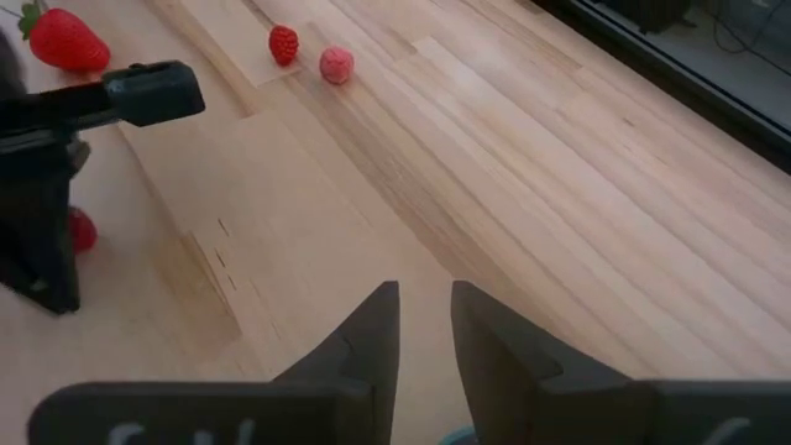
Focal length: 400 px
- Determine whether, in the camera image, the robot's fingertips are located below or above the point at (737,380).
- above
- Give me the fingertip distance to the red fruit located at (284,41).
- 26.6 cm
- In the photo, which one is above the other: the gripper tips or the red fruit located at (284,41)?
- the red fruit located at (284,41)
